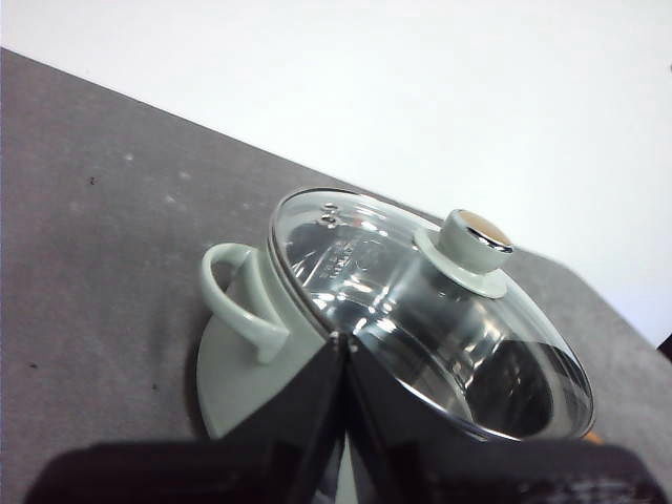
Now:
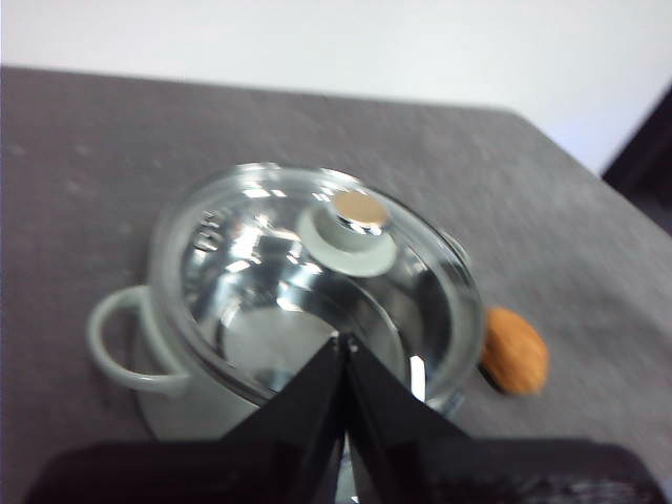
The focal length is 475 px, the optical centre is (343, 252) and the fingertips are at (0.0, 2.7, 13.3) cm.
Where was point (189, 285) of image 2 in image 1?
[295, 258]
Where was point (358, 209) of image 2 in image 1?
[483, 226]
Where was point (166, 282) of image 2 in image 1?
[280, 240]
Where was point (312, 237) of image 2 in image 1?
[427, 248]
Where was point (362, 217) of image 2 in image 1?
[488, 233]
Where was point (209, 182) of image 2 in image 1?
[325, 191]
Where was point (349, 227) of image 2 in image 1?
[475, 236]
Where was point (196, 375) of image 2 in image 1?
[300, 330]
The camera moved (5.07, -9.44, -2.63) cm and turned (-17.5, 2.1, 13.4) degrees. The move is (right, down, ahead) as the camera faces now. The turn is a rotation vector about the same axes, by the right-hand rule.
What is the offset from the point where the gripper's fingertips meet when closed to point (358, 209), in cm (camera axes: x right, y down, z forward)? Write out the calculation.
Match in image 1: (483, 226)
Lens distortion: small
Corrected for the turn = (483, 226) rotated by (17.5, -2.1, -13.4) degrees = (446, 42)
Parallax in y = 42 − 209 = -167 px
Pixels from centre = 42 − 252 = -210 px
Depth = (focal length × move down − pixels from centre × move ahead) ÷ parallax = (475 × (-9.44) − (-210) × (-2.63)) ÷ (-167) = (-4484 − 552.3) ÷ (-167) = -5036.3 ÷ (-167) = 30.2 cm
Right of the camera = (x − centre x) × depth ÷ focal length = (358 − 343) × 30.2 ÷ 475 = 1.0 cm
Down from the camera = (y − centre y) × depth ÷ focal length = (209 − 252) × 30.2 ÷ 475 = -2.7 cm
From the fingertips = (right, down, depth) − fingertips = (1.0, -2.7, 30.2) − (0.0, 2.7, 13.3) = (1.0, -5.4, 16.9) cm
Between the fingers? no
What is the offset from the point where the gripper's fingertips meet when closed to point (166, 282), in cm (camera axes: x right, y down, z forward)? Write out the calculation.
Match in image 1: (280, 240)
Lens distortion: small
Corrected for the turn = (280, 240) rotated by (17.5, -2.1, -13.4) degrees = (240, 108)
Parallax in y = 108 − 282 = -174 px
Pixels from centre = 108 − 252 = -144 px
Depth = (focal length × move down − pixels from centre × move ahead) ÷ parallax = (475 × (-9.44) − (-144) × (-2.63)) ÷ (-174) = (-4484 − 378.72) ÷ (-174) = -4862.72 ÷ (-174) = 27.9 cm
Right of the camera = (x − centre x) × depth ÷ focal length = (166 − 343) × 27.9 ÷ 475 = -10.4 cm
Down from the camera = (y − centre y) × depth ÷ focal length = (282 − 252) × 27.9 ÷ 475 = 1.8 cm
From the fingertips = (right, down, depth) − fingertips = (-10.4, 1.8, 27.9) − (0.0, 2.7, 13.3) = (-10.4, -0.9, 14.6) cm
Between the fingers? no
